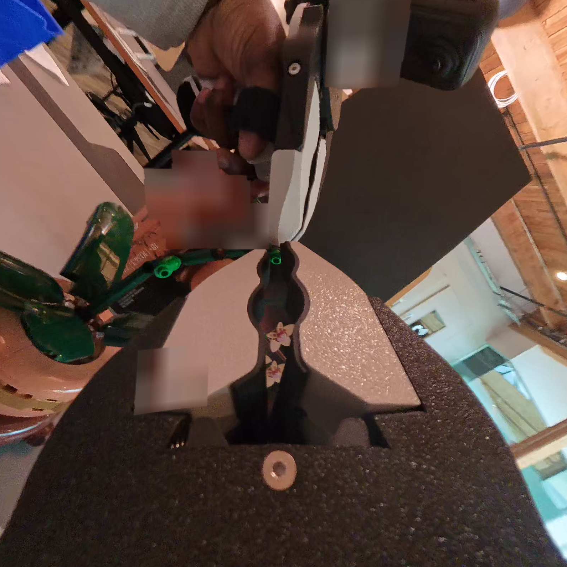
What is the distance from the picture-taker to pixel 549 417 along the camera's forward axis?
4440mm

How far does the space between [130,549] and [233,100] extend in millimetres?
203

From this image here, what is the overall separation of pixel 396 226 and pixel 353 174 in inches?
4.08

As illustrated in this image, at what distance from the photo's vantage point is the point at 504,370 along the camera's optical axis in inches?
195.53

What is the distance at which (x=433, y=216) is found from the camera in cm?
44.5

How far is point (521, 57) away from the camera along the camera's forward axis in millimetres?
2414

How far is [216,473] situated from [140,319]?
143mm

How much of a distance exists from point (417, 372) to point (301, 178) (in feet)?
0.36

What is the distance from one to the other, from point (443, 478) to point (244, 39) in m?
0.20

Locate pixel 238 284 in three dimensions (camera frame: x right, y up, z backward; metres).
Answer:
(-0.016, 0.000, -0.100)

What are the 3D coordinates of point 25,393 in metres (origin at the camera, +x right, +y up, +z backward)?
(-0.121, -0.051, -0.136)

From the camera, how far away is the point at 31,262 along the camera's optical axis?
0.25m

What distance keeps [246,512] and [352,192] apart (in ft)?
1.37

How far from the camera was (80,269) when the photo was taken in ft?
0.54

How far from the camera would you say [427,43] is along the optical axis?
15.7 cm

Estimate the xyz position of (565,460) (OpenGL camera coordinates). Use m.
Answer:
(4.318, -2.678, -4.557)

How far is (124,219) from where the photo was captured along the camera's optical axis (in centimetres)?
19.7

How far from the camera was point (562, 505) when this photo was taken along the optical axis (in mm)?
4621
